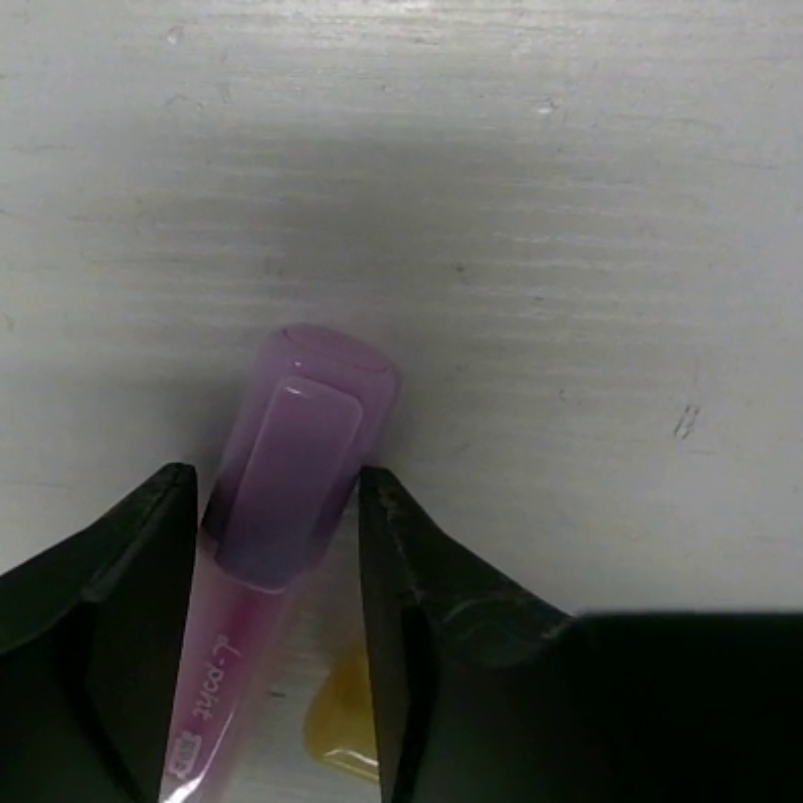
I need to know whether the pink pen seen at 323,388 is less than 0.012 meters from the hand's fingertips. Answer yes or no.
No.

